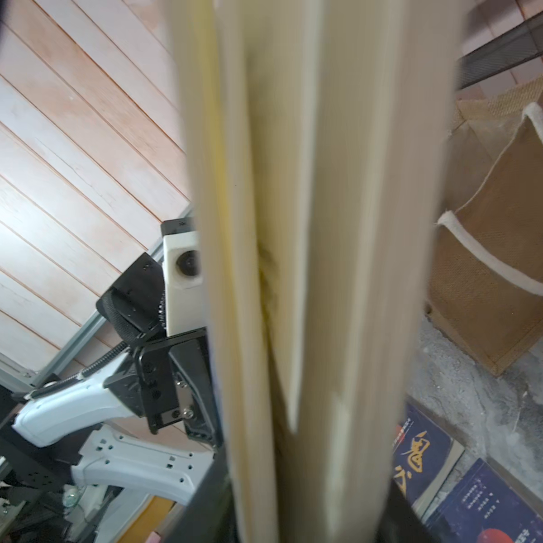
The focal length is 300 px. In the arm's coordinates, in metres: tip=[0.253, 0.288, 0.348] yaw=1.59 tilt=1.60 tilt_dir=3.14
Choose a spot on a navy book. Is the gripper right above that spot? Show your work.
Navy book: pixel (484, 513)
Going straight down, the gripper lands: below the image
Offset right in the image ≈ -0.042 m
Offset up in the image ≈ 0.123 m
Image right, in the arm's axes = (cos(yaw), sin(yaw)) = (cos(1.59), sin(1.59)) = (-0.019, 1.000)
Image up, in the arm's axes = (-sin(yaw), cos(yaw)) = (-1.000, -0.019)
Move = offset right × image right + offset up × image up = -0.042 × (-0.019, 1.000) + 0.123 × (-1.000, -0.019) = (-0.122, -0.044) m
Target = tip + move = (0.253, 0.288) + (-0.122, -0.044) = (0.131, 0.244) m
Distance to move = √((-0.122)² + (-0.044)²) = 0.130 m
Lined up (within 0.02 m)? 0.130 ≥ 0.02, so no
